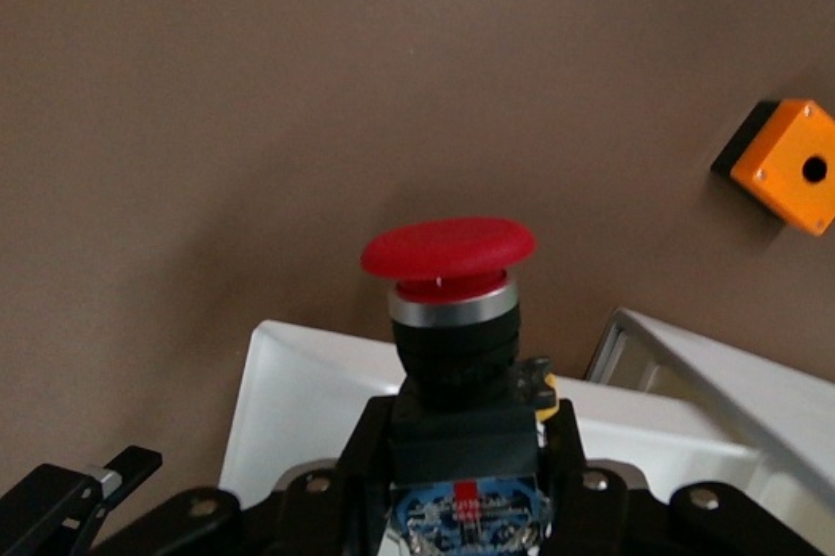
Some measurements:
Query: In the real world, how long is the button near (x=451, y=255)? Tell me briefly.
Result: My estimate is 3.8 centimetres.
Query: How far away does the button near (x=451, y=255) sit from the point where this was shot? Tell me briefly.
Result: Around 13.8 centimetres.
